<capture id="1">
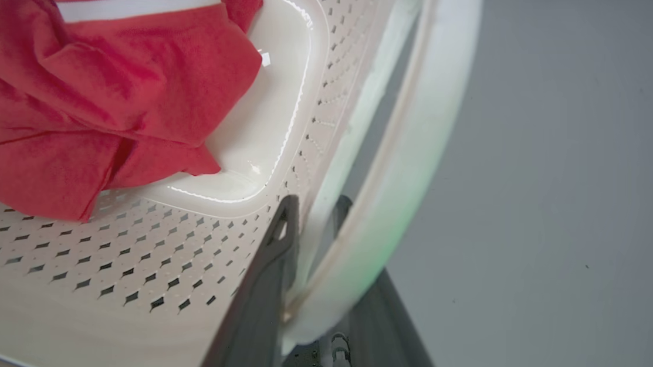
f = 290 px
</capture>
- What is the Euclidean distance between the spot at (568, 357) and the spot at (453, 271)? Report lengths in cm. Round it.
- 22cm.
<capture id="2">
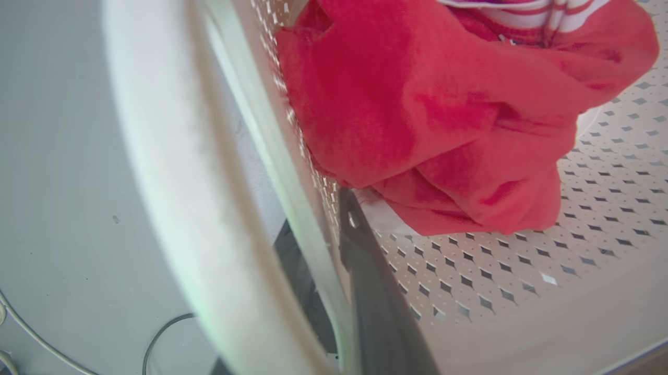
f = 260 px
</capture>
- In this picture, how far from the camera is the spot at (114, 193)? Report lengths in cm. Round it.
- 39cm.
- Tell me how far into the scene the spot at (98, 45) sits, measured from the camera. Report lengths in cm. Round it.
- 36cm.
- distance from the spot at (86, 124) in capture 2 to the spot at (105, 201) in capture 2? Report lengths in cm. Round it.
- 12cm.
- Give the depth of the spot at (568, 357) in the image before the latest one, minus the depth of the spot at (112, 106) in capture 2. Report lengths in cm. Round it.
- 6cm.
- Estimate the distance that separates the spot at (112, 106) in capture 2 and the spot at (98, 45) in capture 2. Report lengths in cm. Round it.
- 9cm.
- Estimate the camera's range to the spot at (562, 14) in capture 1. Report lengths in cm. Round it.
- 40cm.
